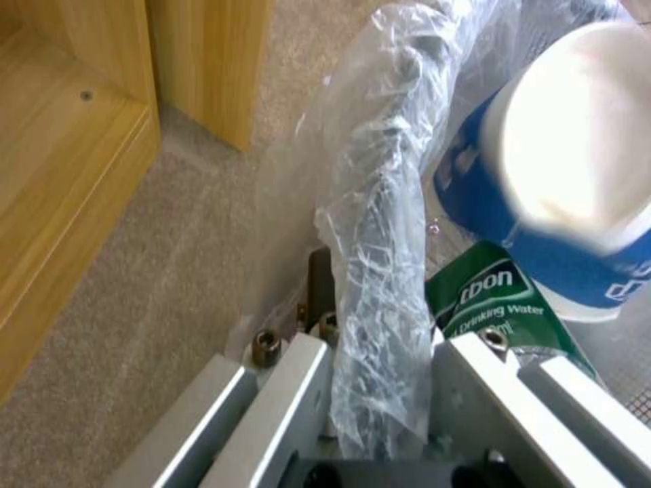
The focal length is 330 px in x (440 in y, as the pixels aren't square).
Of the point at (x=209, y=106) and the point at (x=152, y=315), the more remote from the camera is the point at (x=209, y=106).
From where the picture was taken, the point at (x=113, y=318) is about 0.446 metres away.
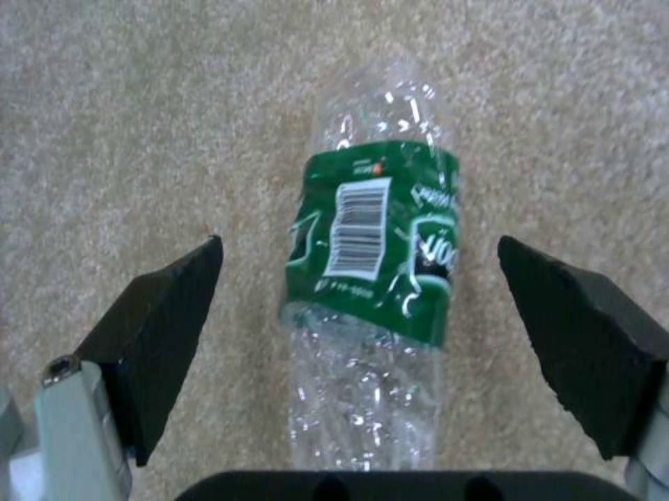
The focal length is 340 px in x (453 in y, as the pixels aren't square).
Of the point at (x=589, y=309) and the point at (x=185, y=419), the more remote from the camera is the point at (x=185, y=419).
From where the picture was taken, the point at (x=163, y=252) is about 0.207 metres away.
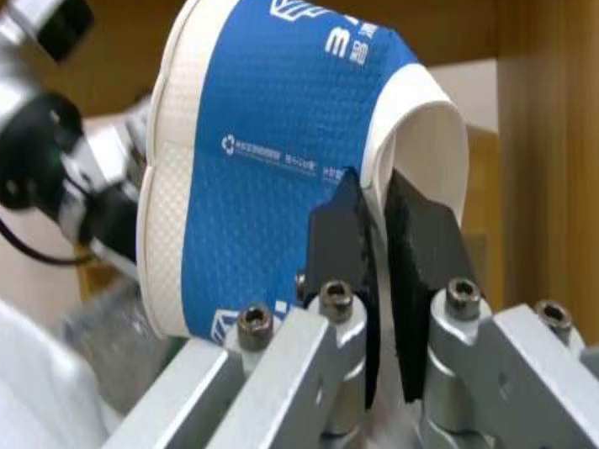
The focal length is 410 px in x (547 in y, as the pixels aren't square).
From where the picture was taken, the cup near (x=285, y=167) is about 0.143 metres away.
